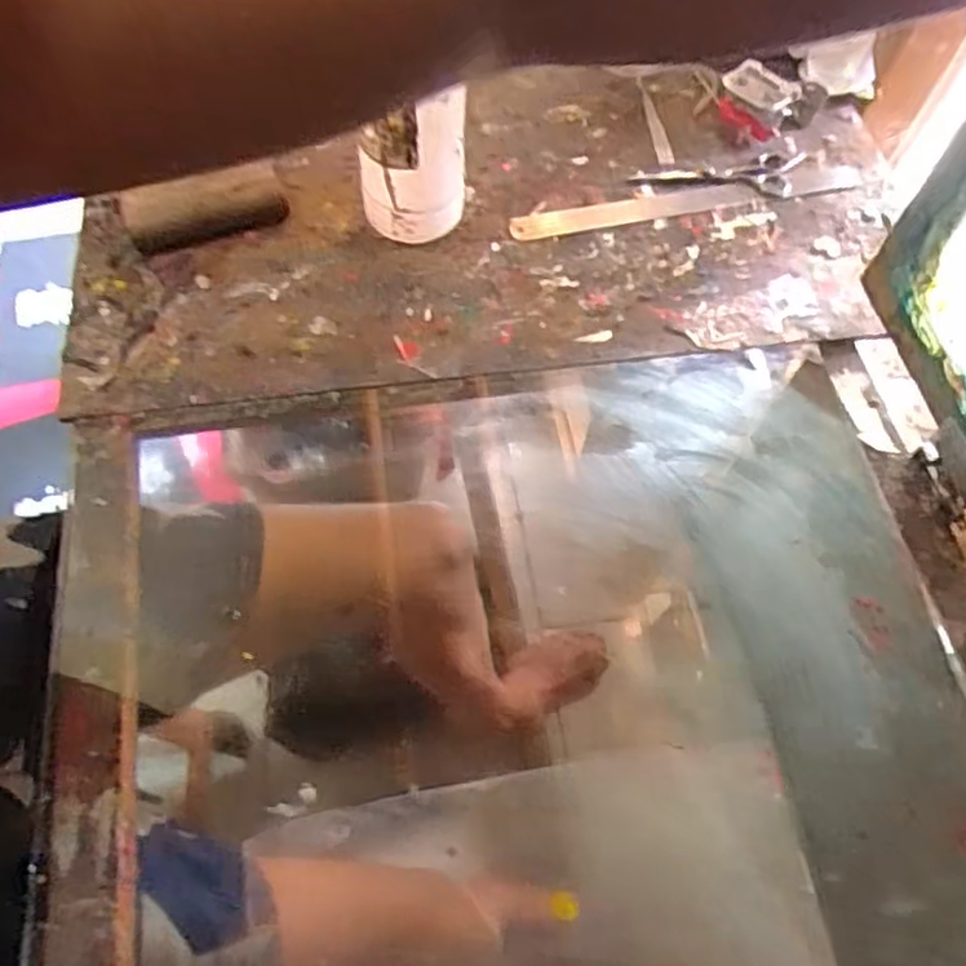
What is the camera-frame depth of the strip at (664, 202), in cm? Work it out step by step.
Opposite edges: (508, 231), (859, 173)
True size across the line of sight ≈ 32.0 cm
Size in the image = √((859 - 508)² + (231 - 173)²) = 356 px
Focal length ≈ 790 px
Depth = focal length × true size / size in the image = 790 × 32.0 / 356 = 71.0 cm
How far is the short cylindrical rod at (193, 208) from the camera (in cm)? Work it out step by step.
Opposite edges: (124, 227), (283, 191)
True size across the line of sight ≈ 13.5 cm
Size in the image = √((283 - 124)² + (227 - 191)²) = 163 px
Depth = focal length × true size / size in the image = 790 × 13.5 / 163 = 65.4 cm
